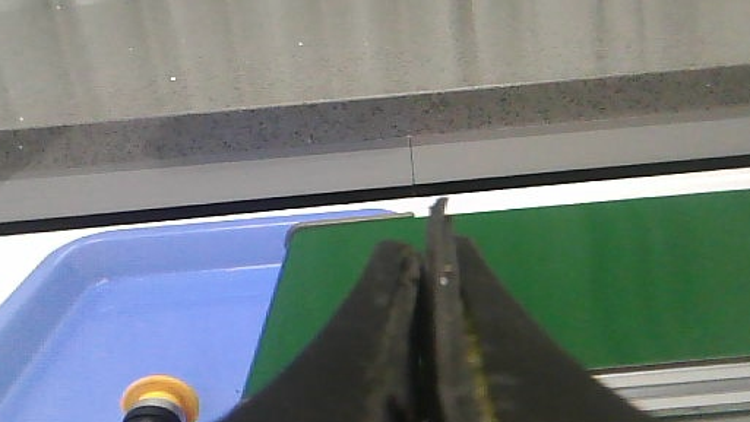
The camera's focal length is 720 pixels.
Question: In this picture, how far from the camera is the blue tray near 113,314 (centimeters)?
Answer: Roughly 49.4 centimetres

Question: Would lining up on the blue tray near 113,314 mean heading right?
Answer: No

